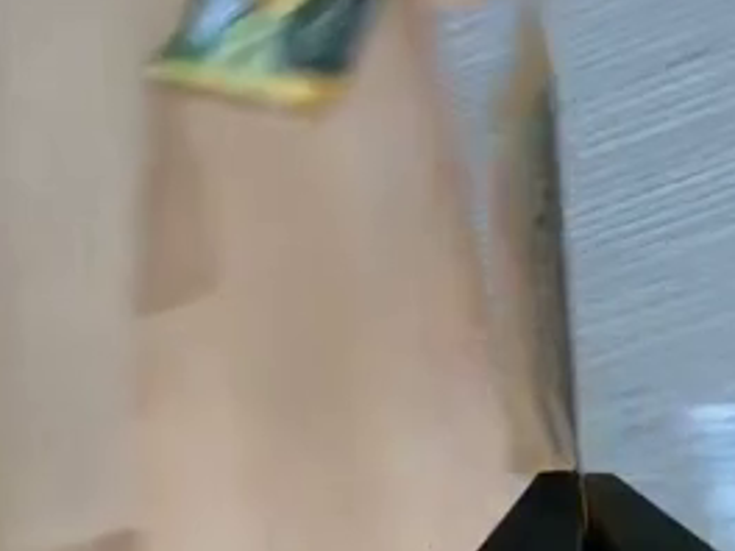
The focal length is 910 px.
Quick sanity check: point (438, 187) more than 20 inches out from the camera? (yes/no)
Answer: No
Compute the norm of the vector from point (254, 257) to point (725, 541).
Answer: 7.0 inches
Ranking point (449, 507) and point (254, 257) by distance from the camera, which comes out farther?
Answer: Point (254, 257)
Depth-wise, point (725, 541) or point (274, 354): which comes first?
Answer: Point (725, 541)
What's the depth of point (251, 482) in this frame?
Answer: 11.2 inches
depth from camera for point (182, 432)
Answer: 11.9 inches
